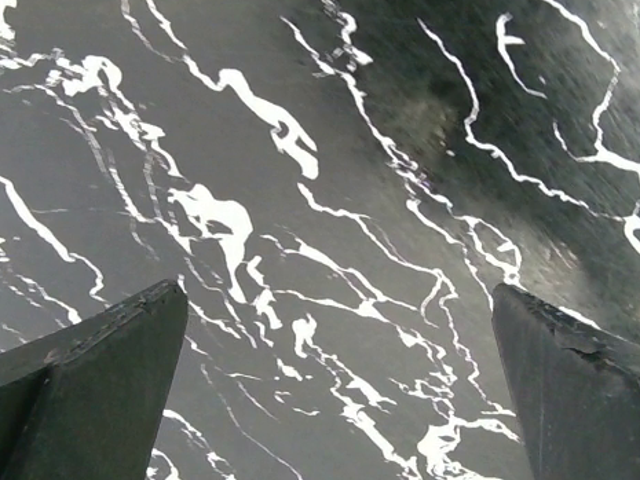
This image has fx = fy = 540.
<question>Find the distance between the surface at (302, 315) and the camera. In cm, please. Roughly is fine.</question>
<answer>24 cm</answer>
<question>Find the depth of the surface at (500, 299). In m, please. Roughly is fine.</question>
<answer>0.15 m</answer>
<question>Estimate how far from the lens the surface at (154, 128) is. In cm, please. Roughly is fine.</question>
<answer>23 cm</answer>
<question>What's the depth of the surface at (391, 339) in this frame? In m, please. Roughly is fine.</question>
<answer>0.23 m</answer>
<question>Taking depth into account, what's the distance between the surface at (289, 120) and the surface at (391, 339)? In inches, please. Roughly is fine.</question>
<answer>4 in</answer>
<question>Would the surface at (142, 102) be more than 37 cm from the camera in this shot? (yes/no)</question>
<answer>no</answer>
